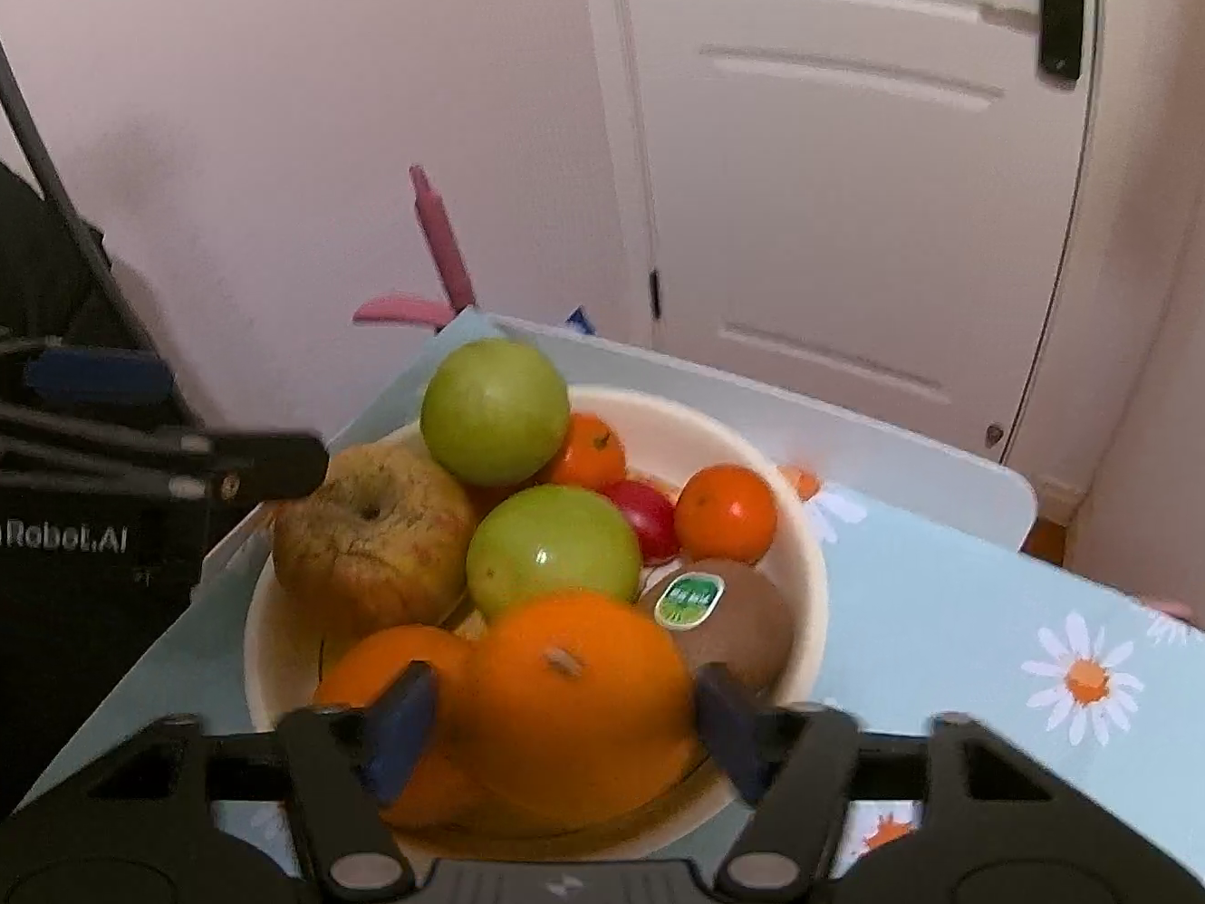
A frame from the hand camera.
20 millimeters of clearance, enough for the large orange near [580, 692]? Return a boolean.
false
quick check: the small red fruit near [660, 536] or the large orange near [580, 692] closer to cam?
the large orange
